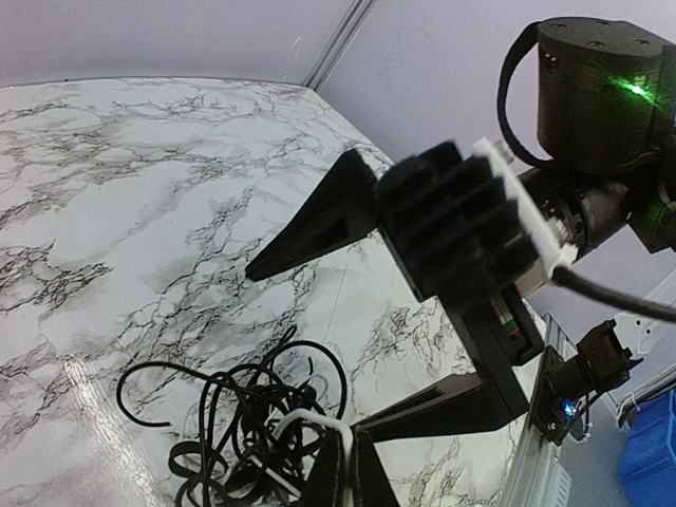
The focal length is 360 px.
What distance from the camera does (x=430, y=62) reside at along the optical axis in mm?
626

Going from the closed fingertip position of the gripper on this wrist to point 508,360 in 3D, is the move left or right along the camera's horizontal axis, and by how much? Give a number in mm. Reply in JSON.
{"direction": "right", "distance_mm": 63}

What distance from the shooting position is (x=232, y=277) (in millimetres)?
299

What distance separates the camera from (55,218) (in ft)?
0.75

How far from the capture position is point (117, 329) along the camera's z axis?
21.3 centimetres

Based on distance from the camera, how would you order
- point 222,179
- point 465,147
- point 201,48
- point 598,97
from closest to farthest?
point 598,97, point 222,179, point 201,48, point 465,147

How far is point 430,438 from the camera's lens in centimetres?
29.3

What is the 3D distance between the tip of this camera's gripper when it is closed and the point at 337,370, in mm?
206

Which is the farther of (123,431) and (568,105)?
(123,431)

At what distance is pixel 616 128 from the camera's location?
0.11 m

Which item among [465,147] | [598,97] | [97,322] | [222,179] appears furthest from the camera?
[465,147]

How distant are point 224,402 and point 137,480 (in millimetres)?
82

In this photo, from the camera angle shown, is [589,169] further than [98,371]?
No

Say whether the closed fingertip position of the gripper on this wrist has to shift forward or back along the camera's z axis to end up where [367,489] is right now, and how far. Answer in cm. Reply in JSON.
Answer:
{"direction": "back", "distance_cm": 3.0}

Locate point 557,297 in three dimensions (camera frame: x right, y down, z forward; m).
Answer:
(0.426, 0.073, 0.625)

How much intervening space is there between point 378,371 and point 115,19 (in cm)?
55.3

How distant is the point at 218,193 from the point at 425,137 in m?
0.48

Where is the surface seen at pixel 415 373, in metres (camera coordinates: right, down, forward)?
(0.071, 0.113, 0.340)

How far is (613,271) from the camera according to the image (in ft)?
1.79

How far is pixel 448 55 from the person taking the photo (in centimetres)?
60.1

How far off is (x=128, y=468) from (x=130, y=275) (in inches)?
5.72

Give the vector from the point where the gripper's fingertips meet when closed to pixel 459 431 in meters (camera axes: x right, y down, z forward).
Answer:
(0.045, 0.015, 0.033)

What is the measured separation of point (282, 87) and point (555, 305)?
27.69 inches

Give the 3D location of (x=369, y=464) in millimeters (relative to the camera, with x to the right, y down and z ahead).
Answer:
(6, 46, 72)

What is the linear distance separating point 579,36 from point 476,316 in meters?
0.12

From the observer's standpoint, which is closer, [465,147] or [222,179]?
[222,179]

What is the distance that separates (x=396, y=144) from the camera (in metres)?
0.72
